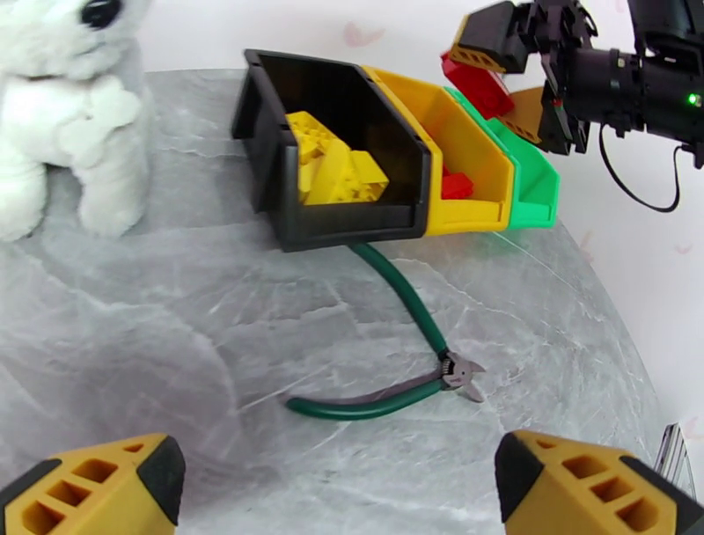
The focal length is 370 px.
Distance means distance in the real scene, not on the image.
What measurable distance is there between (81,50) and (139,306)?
0.150 metres

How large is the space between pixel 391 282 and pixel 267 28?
0.333 m

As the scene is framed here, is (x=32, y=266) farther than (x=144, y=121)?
No

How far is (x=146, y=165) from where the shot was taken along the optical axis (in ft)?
0.704

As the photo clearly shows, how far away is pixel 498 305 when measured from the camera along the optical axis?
321 millimetres

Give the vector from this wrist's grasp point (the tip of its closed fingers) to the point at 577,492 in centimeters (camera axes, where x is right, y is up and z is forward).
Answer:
(4.6, 0.4, -3.7)

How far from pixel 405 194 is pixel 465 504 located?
0.775ft

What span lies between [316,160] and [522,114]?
178 mm

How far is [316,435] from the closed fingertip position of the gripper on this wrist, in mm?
117

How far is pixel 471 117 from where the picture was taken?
36.0 cm

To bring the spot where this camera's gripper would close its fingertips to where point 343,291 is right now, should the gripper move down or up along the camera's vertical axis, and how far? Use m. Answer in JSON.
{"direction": "up", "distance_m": 0.037}

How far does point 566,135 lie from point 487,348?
18.2 cm

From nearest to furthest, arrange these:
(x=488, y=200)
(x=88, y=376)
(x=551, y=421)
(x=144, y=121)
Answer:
(x=88, y=376) → (x=144, y=121) → (x=551, y=421) → (x=488, y=200)

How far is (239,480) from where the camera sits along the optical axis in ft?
0.547

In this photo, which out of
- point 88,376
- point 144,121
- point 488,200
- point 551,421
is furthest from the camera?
point 488,200

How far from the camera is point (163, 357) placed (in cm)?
18.7

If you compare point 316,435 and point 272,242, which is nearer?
point 316,435

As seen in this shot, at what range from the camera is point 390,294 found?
0.910 ft

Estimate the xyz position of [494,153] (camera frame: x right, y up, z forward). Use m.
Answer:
(0.154, 0.124, 0.336)

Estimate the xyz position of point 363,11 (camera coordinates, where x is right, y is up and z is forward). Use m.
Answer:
(0.028, 0.345, 0.387)

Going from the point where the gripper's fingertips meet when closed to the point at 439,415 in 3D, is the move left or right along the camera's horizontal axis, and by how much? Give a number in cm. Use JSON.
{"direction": "right", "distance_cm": 6.5}

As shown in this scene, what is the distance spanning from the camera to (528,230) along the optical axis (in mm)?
431

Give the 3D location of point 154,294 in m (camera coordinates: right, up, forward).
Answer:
(-0.115, -0.011, 0.205)

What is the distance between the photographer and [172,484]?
0.267 feet

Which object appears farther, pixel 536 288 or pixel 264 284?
pixel 536 288

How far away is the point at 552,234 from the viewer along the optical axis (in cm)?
45.9

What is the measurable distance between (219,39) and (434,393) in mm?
419
